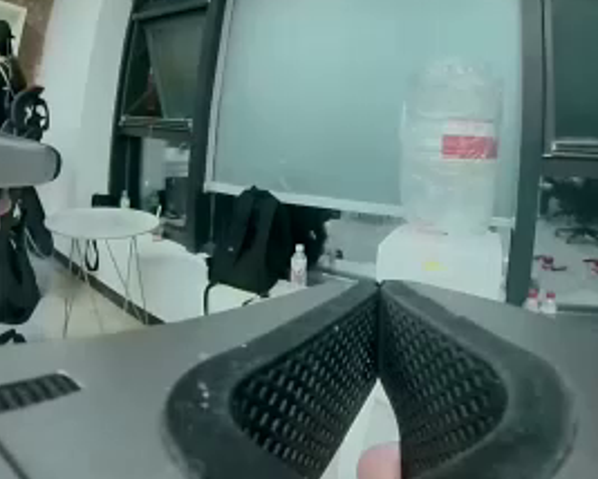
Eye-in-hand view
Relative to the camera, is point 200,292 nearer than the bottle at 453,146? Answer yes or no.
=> no
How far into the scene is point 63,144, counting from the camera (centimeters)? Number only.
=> 233.0
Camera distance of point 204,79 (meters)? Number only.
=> 1.802
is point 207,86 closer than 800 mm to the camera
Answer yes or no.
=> no
